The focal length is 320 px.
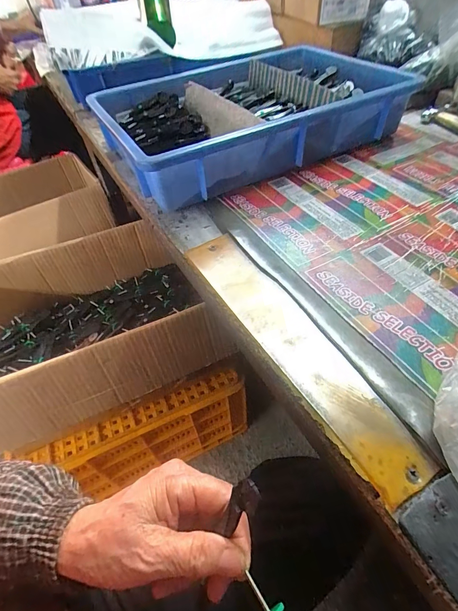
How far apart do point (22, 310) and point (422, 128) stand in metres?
0.82

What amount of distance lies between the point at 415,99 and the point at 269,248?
477 millimetres

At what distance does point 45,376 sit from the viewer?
45.1 centimetres

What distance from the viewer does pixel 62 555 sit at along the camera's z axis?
0.19 m

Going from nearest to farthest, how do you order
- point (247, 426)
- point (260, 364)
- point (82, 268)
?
point (260, 364), point (82, 268), point (247, 426)

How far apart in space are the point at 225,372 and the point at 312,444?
1.464 feet

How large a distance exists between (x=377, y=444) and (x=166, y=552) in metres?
0.15

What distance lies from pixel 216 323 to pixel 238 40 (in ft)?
2.23

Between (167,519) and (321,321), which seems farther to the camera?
(321,321)

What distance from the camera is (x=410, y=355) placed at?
0.26 metres

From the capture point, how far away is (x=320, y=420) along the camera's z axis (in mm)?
230

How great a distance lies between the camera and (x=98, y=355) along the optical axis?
46.4 cm

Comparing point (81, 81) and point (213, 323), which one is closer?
point (213, 323)

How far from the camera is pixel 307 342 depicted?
0.896ft

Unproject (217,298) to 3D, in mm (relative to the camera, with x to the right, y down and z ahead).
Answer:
(-11, -7, 317)

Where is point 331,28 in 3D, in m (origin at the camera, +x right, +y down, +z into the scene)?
(0.203, -0.550, 0.643)

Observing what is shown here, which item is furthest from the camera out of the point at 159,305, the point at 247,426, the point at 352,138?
the point at 247,426

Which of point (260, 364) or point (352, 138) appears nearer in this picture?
point (260, 364)

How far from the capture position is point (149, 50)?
0.70 m

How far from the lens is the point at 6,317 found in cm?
67.0

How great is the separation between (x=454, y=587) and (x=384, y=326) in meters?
0.17

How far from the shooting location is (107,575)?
187 millimetres

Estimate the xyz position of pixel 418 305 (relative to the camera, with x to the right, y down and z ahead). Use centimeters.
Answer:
(17.3, 0.0, 29.5)
